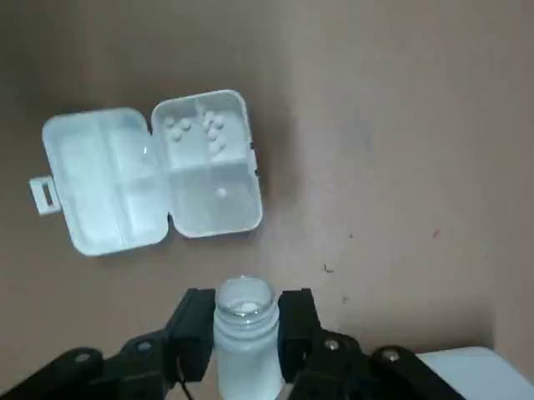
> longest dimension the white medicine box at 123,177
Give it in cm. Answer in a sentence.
From one end to the other, the white medicine box at 123,177 is roughly 16.4 centimeters.
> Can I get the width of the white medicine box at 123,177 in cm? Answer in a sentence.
From the image, the width of the white medicine box at 123,177 is estimated at 10.7 centimeters.
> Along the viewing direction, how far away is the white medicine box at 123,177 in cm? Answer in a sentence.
Judging by eye, the white medicine box at 123,177 is 25.7 centimeters from the camera.
